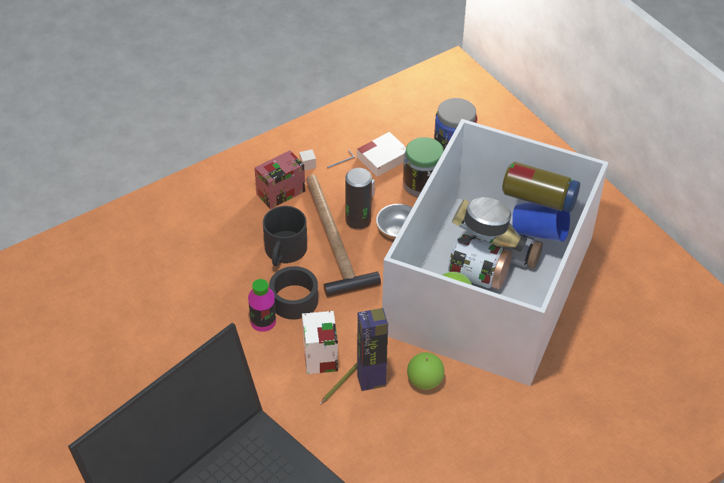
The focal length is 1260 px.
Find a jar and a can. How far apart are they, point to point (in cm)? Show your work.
Jar: at (420, 163), depth ≈ 256.8 cm
Can: at (487, 216), depth ≈ 234.9 cm
Offset across the image ≈ 16.2 cm
Depth offset = 256.8 - 234.9 = 21.9 cm
Total distance = √(offset across the image² + depth offset²) = √(16.2² + 21.9²) = 27.2 cm
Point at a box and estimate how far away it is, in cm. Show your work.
Pixel: (280, 179)
Edge pixels: (256, 191), (304, 167)
Size in pixels = √((304 - 256)² + (191 - 167)²) = 54 px
True size ≈ 11.2 cm
Distance = focal length × true size / size in pixels = 1260 × 11.2 / 54 = 261.3 cm
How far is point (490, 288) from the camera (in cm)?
248.0
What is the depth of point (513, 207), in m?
2.593
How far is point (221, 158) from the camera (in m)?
2.716
